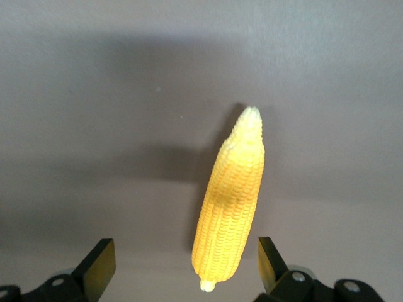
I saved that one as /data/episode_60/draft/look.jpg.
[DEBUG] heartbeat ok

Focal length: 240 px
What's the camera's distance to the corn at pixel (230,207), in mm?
202 millimetres
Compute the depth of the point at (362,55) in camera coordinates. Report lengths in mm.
190 millimetres
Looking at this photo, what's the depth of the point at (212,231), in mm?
213 millimetres
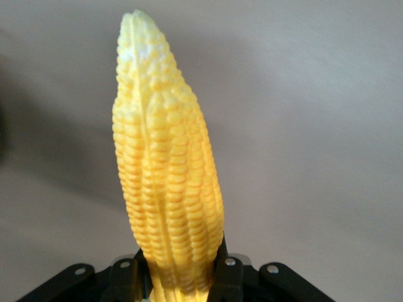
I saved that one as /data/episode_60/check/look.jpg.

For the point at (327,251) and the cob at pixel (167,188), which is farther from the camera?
the point at (327,251)
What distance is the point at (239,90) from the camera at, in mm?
270 millimetres
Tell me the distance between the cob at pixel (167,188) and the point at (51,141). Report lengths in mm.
289 millimetres
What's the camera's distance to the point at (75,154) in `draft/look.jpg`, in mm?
238 millimetres
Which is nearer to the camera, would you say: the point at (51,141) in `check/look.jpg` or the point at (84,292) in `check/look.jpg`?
the point at (84,292) in `check/look.jpg`
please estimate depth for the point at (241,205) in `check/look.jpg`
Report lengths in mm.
327 millimetres
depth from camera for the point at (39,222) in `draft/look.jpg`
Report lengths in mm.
276 millimetres
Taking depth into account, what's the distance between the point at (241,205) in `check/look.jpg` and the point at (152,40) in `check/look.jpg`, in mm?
264 millimetres
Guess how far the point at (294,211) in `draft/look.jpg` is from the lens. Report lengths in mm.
252 millimetres
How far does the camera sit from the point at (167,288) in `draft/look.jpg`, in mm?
310 millimetres
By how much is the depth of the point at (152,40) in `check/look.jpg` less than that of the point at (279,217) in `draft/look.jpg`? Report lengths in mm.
152 millimetres
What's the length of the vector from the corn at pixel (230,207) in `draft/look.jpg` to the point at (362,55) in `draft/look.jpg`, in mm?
160 millimetres
